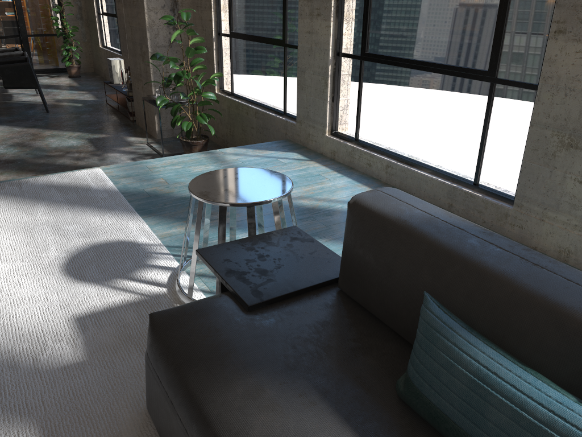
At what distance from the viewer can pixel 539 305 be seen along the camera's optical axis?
3.32ft

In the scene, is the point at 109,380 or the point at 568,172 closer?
the point at 109,380

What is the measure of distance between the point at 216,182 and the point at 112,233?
3.03 feet

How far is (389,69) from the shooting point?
3.47 metres

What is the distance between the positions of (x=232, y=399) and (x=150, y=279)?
1.31m

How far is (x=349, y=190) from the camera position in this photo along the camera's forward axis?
3473 millimetres

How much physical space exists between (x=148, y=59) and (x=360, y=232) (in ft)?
17.2

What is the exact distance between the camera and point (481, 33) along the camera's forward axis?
2.80 m

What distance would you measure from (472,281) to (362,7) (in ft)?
9.63

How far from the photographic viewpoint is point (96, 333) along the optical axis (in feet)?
6.47

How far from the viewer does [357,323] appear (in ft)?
4.72

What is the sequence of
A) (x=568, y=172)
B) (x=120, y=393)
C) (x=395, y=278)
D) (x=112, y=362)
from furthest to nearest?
(x=568, y=172) → (x=112, y=362) → (x=120, y=393) → (x=395, y=278)

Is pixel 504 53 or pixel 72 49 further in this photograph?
pixel 72 49

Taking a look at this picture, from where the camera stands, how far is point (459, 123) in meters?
3.05

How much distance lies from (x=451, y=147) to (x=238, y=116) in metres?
2.91

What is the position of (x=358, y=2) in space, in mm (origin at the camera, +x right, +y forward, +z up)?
(484, 3594, 1538)

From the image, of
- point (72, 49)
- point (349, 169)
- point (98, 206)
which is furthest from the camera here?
point (72, 49)

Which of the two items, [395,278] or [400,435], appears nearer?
[400,435]

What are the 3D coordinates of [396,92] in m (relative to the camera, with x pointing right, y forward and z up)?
(0.73, 3.45, 0.86)

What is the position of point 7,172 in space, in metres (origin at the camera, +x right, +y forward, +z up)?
(-2.85, 5.07, 0.46)

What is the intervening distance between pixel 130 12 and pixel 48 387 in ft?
18.3

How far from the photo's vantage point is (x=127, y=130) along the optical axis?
6.71 m

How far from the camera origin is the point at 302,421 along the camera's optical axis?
3.55ft
